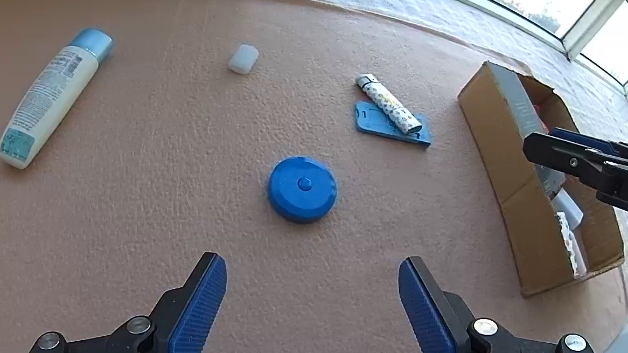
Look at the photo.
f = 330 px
Suppose the image is rotated 180 degrees. Which of the blue cap near (303,191) or the small white cap near (246,55) would end up nearer the top edge?
=> the blue cap
With scissors working up from the picture's bottom, which of the small white cap near (246,55) or the blue cap near (303,191) do they reach first?
=> the blue cap
